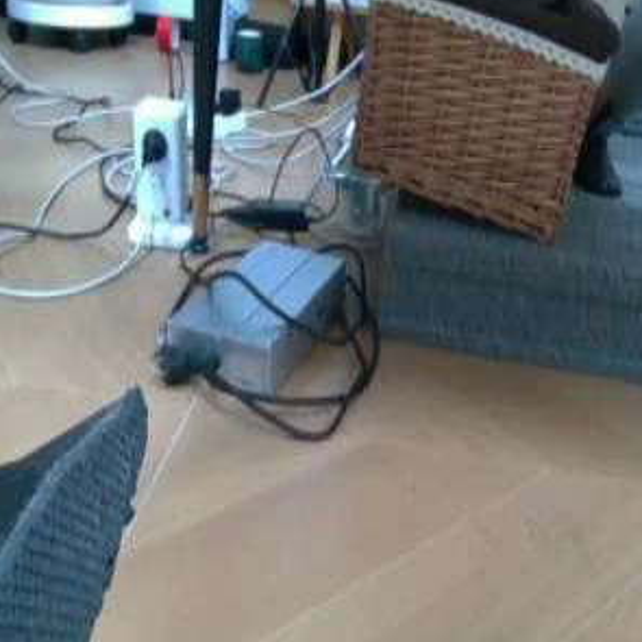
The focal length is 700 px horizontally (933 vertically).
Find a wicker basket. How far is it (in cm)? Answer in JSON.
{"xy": [475, 105], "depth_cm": 88.1}
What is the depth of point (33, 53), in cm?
208.9
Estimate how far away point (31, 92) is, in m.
1.716
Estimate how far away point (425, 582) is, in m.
0.614
